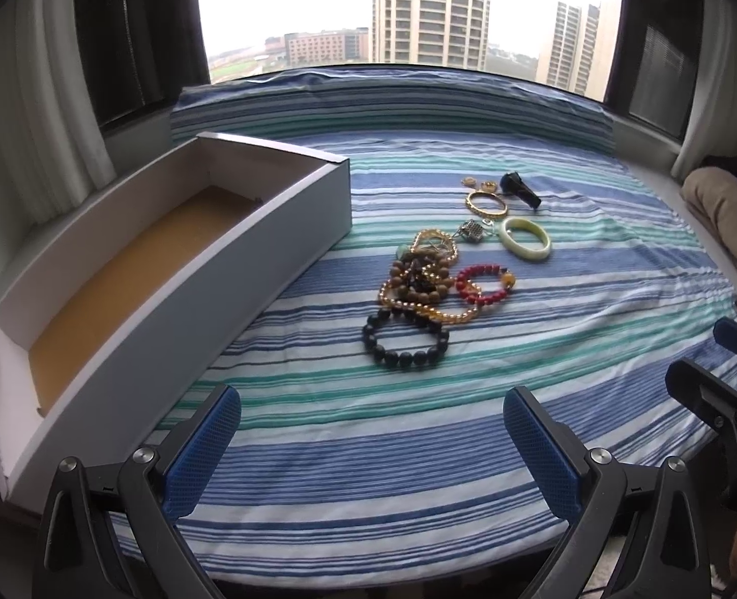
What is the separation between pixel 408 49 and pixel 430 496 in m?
0.930

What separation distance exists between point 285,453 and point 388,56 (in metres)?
0.890

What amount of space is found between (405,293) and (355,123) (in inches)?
19.34

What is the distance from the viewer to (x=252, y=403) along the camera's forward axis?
0.815 ft

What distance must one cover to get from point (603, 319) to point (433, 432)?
246mm

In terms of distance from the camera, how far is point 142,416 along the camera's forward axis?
0.208m

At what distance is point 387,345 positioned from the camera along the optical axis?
0.943 ft

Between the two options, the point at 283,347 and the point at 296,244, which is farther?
the point at 296,244

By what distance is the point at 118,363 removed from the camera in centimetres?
17.3

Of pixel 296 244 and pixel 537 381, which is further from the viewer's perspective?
pixel 296 244

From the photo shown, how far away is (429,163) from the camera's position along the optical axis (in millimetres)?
521

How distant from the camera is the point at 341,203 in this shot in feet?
1.139

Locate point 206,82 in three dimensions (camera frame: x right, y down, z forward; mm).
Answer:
(-435, -583, 610)

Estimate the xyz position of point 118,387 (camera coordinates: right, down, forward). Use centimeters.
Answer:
(-19.2, 6.7, 17.8)

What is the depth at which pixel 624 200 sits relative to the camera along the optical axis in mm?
491

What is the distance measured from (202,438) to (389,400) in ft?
0.624

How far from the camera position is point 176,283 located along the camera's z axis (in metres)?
0.204

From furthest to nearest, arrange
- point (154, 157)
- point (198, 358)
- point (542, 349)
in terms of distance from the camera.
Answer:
point (154, 157), point (542, 349), point (198, 358)

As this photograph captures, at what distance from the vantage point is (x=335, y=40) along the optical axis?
0.608 metres

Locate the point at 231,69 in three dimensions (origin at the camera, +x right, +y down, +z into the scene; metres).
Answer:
(-0.369, -0.616, 0.617)

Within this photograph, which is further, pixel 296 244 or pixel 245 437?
pixel 296 244

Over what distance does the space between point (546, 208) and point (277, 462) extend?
50.8 centimetres

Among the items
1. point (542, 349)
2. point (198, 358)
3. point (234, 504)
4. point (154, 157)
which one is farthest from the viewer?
point (154, 157)
